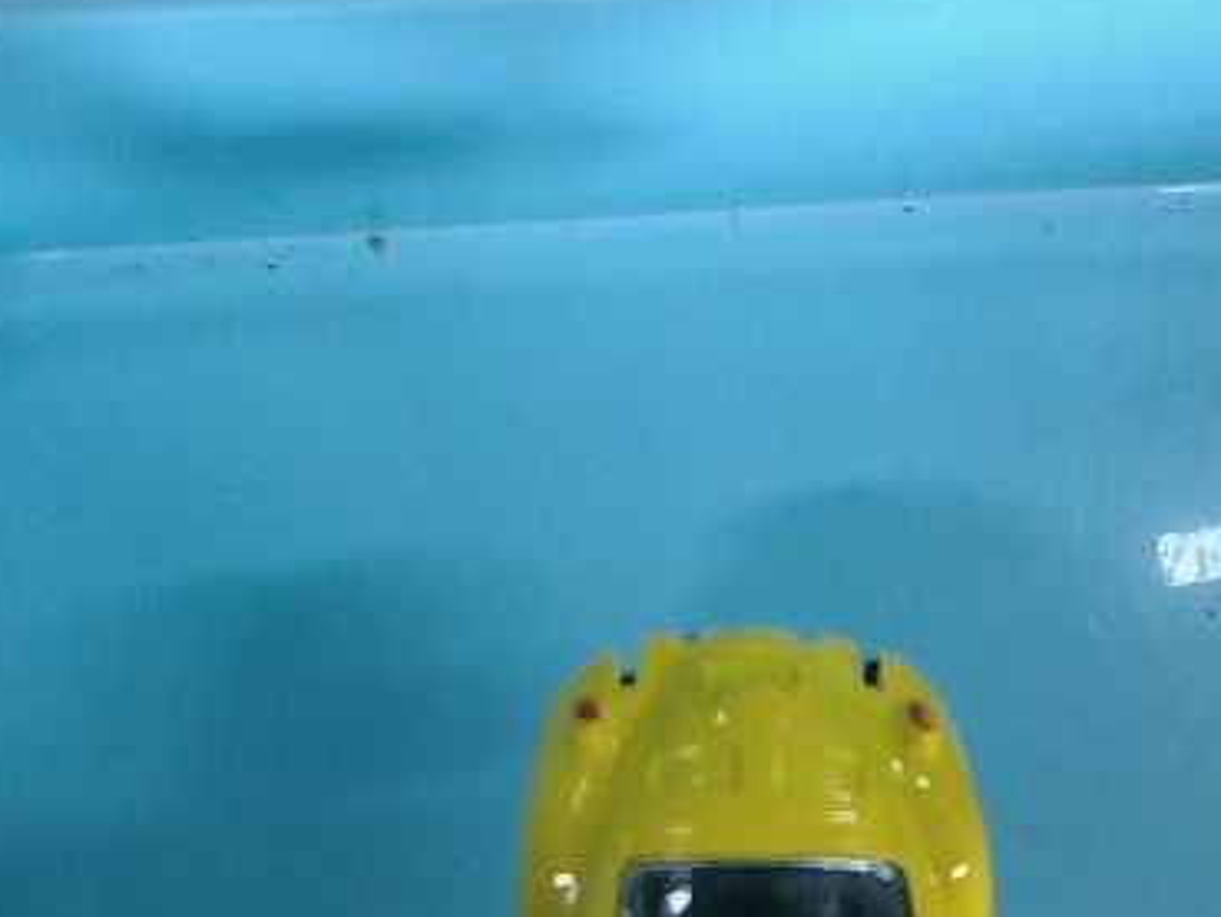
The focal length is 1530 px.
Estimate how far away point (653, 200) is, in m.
0.225
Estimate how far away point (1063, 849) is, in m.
0.233
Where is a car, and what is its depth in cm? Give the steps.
Location: (756, 885)
Endpoints: (521, 885), (991, 885)
Span in pixels = 991 - 521 = 470 px
Real span ~ 4.5 cm
Depth = focal length * real span / span in pixels = 1530 * 4.5 / 470 = 14.6 cm
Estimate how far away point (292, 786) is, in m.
0.226
